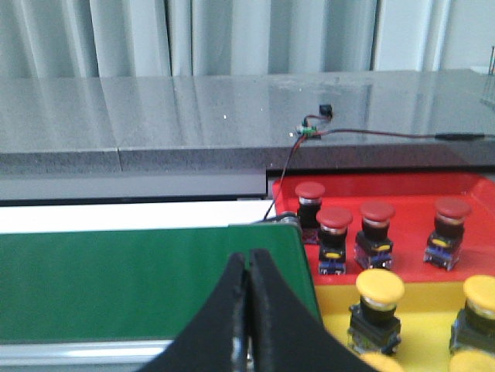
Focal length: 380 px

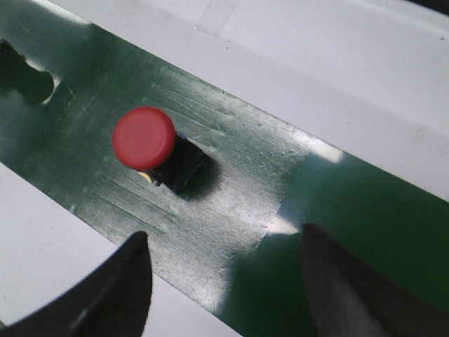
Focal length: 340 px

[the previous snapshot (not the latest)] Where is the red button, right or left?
right

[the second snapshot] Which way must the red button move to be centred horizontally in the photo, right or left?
right

